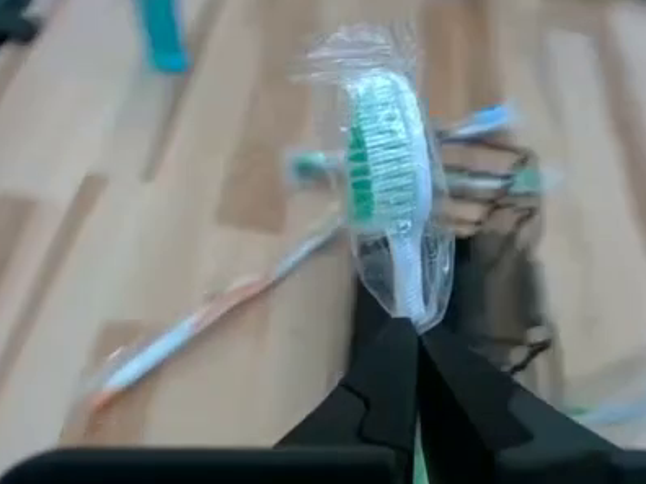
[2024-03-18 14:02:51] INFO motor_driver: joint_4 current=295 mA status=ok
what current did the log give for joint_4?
the log gave 295 mA for joint_4.
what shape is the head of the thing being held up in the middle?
it's a rounded, elongated oval.
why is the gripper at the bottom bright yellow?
it's not yellow, it's black.
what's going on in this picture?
a black gripper is holding up a toothbrush in clear plastic wrap above a wooden surface with other items scattered on it.
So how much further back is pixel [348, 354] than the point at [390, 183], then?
Approximately 18.2cm.
